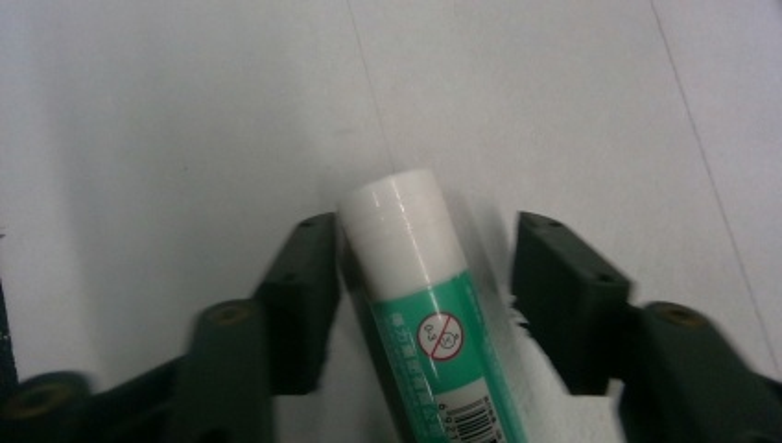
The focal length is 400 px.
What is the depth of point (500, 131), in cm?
11.7
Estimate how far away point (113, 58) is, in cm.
11.6
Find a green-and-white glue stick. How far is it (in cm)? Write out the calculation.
Pixel: (395, 218)
Edges: (381, 334), (475, 302)
Size in pixels = sqrt((475 - 381)**2 + (334 - 302)**2) = 99 px
Actual size ~ 2.4 cm
Distance from the camera = focal length * actual size / size in pixels = 400 * 2.4 / 99 = 9.7 cm
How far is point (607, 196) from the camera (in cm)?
11.7
